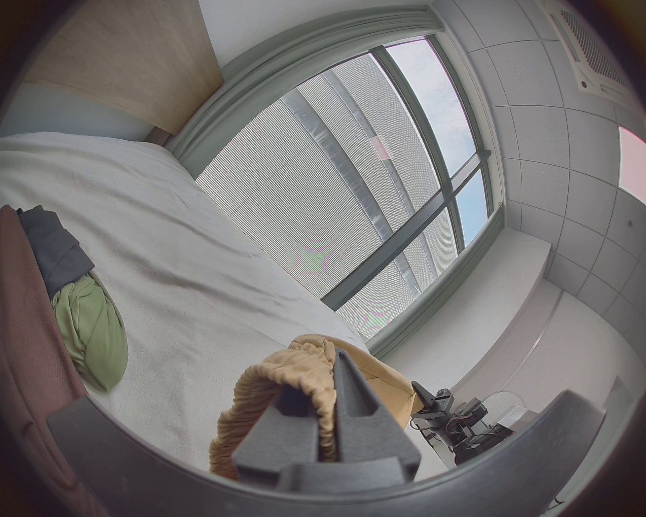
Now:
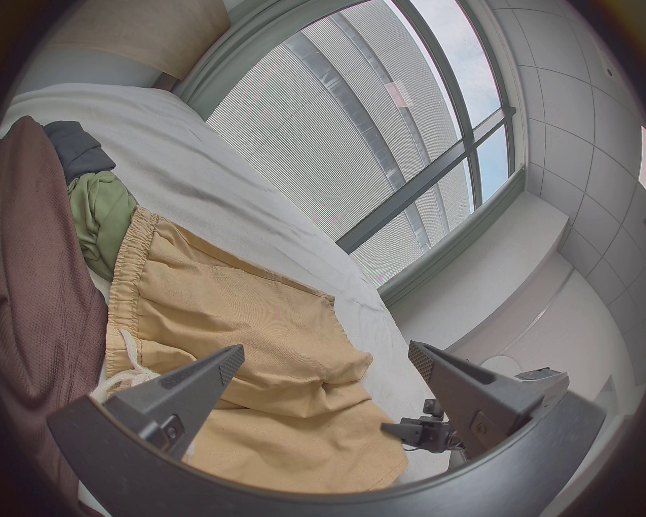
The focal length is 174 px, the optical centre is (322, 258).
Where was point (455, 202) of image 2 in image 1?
[441, 248]
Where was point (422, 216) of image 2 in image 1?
[411, 264]
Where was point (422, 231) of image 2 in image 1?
[412, 277]
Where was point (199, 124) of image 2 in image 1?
[187, 184]
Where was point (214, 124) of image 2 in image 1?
[204, 182]
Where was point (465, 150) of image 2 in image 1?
[445, 200]
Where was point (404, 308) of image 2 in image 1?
[396, 358]
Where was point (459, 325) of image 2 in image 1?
[455, 369]
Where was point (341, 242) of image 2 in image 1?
[330, 296]
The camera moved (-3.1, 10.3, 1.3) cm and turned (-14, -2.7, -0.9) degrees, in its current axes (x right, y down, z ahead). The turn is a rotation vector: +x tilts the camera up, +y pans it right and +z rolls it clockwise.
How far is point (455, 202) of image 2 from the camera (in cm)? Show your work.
Same point in image 1: (441, 248)
Lens distortion: too large to triangulate
Depth by eye ~ 152.0 cm
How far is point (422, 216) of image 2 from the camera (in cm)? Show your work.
Same point in image 1: (411, 264)
Lens distortion: too large to triangulate
Depth by eye ~ 151.0 cm
